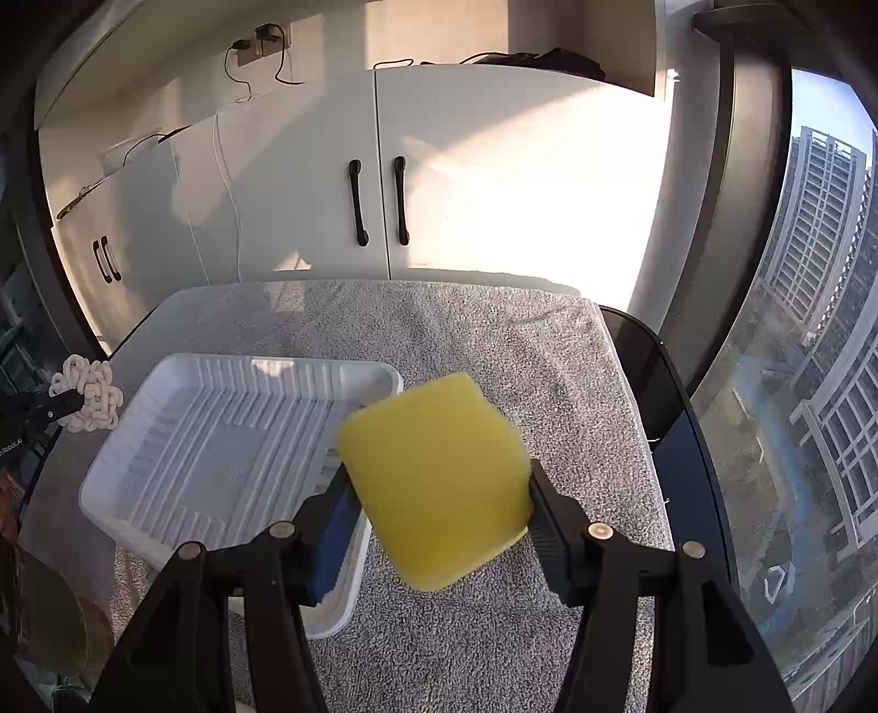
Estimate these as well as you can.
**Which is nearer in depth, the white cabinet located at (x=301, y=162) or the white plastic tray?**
the white plastic tray

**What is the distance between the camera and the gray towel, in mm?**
145 mm

